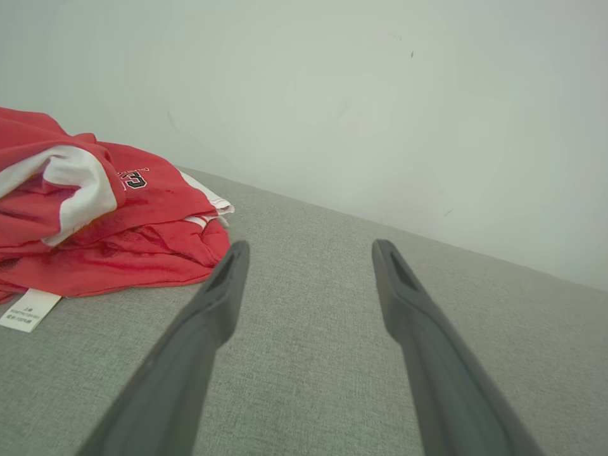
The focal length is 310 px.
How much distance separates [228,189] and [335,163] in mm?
237

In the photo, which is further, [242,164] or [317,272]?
[242,164]

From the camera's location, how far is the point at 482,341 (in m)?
0.291

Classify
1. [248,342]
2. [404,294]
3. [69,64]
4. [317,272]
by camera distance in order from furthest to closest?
[69,64]
[317,272]
[248,342]
[404,294]

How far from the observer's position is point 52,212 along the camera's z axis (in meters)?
0.209

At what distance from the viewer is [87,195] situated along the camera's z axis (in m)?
0.211

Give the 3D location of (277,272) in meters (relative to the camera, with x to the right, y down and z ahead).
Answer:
(-0.025, 0.045, 0.304)

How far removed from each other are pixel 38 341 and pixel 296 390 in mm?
179

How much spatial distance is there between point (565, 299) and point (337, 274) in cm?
34.7

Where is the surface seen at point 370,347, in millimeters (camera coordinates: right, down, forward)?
(56, 101, 253)

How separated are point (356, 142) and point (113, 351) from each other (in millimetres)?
504

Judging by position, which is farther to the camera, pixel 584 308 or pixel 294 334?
pixel 584 308

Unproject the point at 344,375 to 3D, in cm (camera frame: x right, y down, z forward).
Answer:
(3.1, 11.2, 22.6)

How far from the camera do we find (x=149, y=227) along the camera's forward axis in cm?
28.3

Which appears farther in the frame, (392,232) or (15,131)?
(392,232)

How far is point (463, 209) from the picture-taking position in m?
0.612

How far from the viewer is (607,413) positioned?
0.252 metres

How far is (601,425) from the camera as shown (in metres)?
0.240

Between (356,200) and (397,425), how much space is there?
469mm

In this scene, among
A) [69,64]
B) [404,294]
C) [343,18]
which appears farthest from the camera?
[69,64]

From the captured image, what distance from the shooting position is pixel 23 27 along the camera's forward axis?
0.558 metres

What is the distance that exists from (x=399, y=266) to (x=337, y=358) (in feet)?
0.560

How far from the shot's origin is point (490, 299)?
0.359 m
